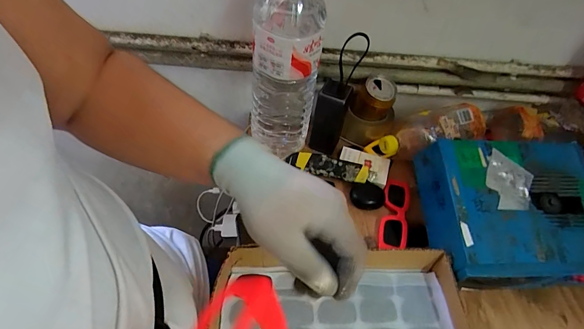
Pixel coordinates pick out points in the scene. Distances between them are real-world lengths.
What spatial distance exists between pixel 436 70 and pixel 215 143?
1.696ft

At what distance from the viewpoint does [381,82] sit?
613mm

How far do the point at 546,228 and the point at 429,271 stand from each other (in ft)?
0.53

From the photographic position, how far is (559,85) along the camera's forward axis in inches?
26.60

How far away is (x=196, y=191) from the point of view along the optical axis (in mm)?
886

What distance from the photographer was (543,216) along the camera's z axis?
454mm

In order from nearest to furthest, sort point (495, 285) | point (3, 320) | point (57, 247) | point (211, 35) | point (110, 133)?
point (3, 320) < point (57, 247) < point (110, 133) < point (495, 285) < point (211, 35)

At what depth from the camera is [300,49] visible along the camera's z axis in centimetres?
44.7

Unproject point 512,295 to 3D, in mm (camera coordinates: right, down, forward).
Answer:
(326, 194, 492)

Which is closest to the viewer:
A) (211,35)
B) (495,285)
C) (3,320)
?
(3,320)

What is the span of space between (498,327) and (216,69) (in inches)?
23.65

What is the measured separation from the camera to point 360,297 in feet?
1.45

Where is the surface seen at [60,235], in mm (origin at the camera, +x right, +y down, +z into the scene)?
(-151, 46, 217)

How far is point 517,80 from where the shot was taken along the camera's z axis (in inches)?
26.10

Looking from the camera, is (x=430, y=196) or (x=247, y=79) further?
(x=247, y=79)

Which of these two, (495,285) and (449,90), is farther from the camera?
(449,90)

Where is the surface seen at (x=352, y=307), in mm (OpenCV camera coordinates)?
(79, 187, 434)

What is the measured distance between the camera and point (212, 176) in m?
0.29

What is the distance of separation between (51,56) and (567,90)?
0.87 m

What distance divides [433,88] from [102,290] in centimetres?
64.9

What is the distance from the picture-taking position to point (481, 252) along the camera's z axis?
0.42 m

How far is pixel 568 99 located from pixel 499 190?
404 millimetres

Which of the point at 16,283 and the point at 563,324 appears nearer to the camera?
the point at 16,283
